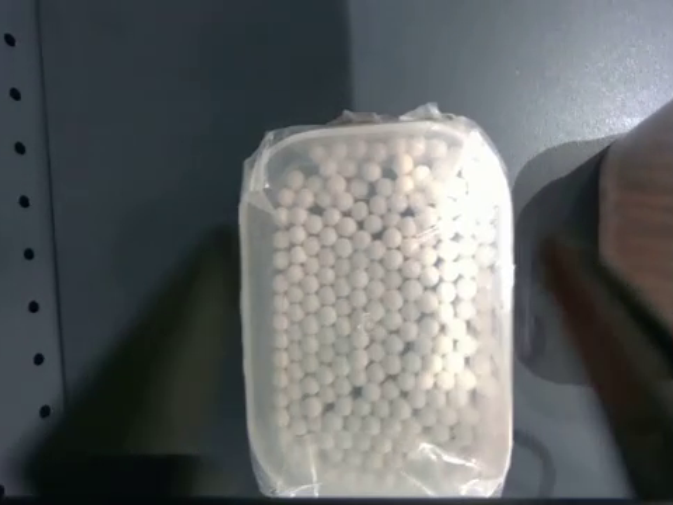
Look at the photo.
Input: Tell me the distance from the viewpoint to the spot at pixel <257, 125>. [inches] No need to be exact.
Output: About 8 inches from the camera.
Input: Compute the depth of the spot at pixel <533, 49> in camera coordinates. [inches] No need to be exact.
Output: Looks like 7 inches.
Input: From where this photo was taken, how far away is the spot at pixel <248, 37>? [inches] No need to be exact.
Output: Around 8 inches.
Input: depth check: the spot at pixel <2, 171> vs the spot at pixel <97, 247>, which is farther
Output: I'd go with the spot at pixel <97, 247>.
